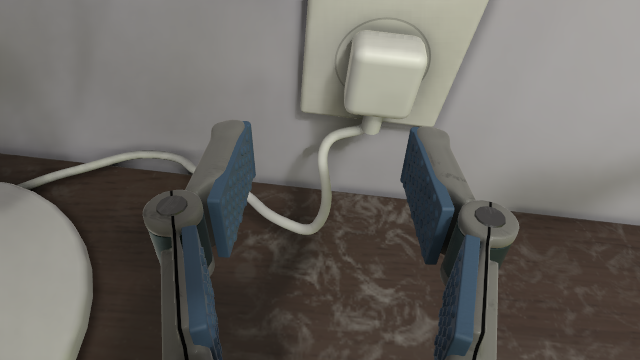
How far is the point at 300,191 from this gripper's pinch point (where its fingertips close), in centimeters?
16.1

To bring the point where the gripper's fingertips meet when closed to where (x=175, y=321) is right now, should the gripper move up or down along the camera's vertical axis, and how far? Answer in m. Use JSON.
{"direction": "down", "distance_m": 0.032}

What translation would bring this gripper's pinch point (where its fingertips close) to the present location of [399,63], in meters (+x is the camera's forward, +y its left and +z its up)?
(0.041, -0.033, 0.050)

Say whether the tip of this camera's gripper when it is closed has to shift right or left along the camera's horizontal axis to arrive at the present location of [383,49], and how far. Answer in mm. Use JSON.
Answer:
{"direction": "right", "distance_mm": 26}

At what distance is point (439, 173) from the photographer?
115 millimetres

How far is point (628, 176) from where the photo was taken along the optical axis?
272 mm

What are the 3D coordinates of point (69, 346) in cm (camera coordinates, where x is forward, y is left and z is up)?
(20.0, 13.1, -8.7)

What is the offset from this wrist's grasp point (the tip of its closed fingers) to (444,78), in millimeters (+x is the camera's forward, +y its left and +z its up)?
(73, -65, 52)

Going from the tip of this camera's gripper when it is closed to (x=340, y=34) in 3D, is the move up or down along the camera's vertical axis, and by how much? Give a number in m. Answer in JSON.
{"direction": "up", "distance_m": 0.070}

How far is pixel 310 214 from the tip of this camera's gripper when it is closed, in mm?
150

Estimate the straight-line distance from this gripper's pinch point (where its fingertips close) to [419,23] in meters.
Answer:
0.10

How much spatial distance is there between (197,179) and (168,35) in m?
0.14

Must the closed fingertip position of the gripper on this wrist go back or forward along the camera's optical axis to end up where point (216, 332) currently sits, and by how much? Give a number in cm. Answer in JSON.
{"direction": "back", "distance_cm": 4.9}

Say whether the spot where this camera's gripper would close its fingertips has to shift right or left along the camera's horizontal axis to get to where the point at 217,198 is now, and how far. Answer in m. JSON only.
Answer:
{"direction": "left", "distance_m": 0.031}

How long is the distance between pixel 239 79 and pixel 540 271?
0.24 meters

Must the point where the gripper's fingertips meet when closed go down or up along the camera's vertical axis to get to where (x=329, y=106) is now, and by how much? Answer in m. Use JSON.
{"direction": "up", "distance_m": 0.040}

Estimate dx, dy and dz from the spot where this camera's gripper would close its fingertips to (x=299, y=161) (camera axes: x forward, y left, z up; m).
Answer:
(0.147, 0.018, 0.010)

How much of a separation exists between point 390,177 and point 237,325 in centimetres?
14.9

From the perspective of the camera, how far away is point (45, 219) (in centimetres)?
24.1

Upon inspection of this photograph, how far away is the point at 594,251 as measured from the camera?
0.941ft
